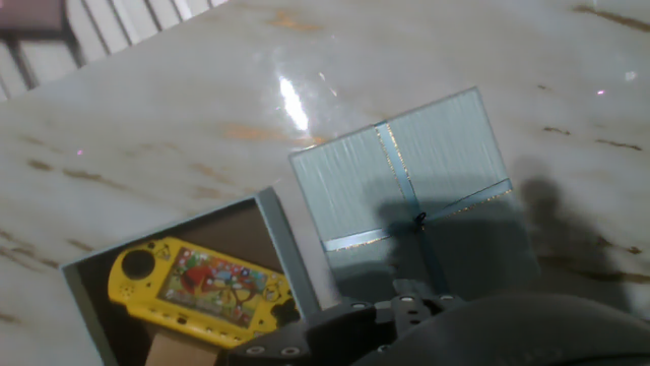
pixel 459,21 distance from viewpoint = 366mm.
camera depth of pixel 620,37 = 367mm.
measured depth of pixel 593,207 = 378mm.
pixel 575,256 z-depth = 382mm.
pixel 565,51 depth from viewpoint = 368mm.
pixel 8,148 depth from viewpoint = 375mm.
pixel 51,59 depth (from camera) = 371mm.
